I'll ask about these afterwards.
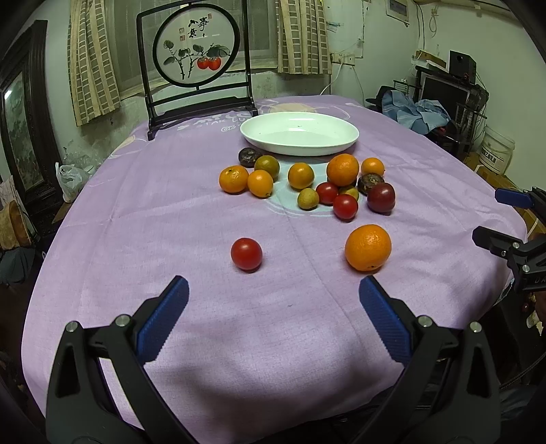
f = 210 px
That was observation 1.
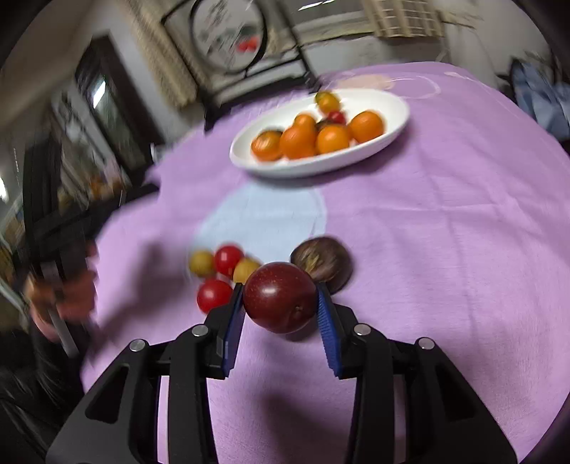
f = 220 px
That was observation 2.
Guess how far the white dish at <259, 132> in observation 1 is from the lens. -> 45.9 cm
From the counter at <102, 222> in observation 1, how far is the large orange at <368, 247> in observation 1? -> 36.2 cm
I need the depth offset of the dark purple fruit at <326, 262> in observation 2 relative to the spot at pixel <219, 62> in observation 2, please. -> -36.1 cm
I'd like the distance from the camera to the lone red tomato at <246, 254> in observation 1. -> 18.3 cm
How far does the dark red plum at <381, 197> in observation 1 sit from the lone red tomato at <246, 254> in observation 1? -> 17.3 cm
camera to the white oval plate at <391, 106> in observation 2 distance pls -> 24.0 cm
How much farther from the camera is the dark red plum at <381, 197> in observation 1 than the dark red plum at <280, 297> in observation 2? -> 13.3 cm
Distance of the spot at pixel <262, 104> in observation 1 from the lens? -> 69.5 cm
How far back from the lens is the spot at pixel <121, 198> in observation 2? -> 13.7 cm
